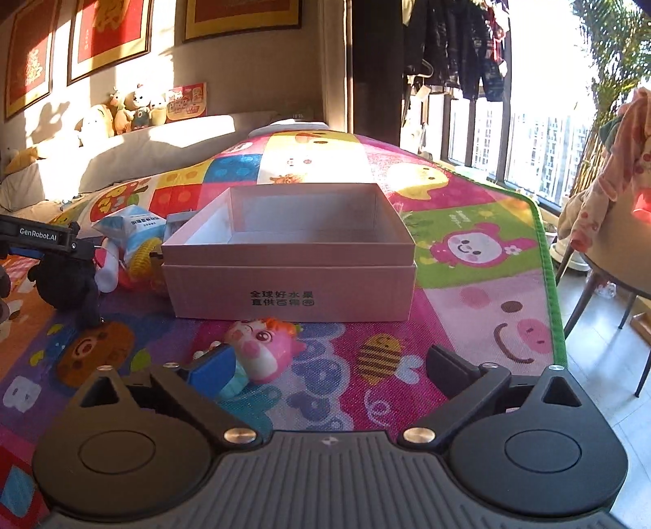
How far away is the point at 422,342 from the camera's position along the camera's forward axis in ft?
0.717

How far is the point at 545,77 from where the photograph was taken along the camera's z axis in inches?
64.25

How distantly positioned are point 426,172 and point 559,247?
1.544 m

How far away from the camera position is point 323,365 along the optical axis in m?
0.201

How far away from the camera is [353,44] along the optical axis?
102.0 centimetres

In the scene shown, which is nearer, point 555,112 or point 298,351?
point 298,351

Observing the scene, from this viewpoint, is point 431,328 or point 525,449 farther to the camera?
point 431,328

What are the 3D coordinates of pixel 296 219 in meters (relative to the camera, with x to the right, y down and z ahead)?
(-0.044, -0.072, 0.394)

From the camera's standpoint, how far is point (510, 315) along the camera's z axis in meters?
0.232

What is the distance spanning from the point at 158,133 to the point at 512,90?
2950mm

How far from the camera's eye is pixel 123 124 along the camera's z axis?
1.336 meters

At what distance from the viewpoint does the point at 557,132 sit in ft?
5.720

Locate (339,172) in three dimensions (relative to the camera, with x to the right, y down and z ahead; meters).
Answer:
(0.018, -0.178, 0.512)

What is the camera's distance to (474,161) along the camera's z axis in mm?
3084

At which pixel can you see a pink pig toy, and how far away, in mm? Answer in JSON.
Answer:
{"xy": [260, 346], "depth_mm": 170}

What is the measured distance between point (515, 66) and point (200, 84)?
2.705 m

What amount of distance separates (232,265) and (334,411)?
0.417 ft

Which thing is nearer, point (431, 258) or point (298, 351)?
point (298, 351)
